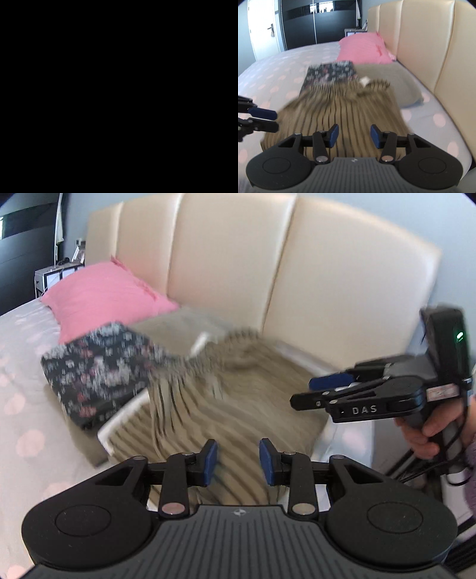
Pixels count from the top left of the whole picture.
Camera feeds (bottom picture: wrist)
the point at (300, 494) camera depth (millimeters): 67
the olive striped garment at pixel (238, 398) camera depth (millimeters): 236
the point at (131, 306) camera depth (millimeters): 581
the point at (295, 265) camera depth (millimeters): 570
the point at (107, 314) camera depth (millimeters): 541
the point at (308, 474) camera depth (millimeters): 81
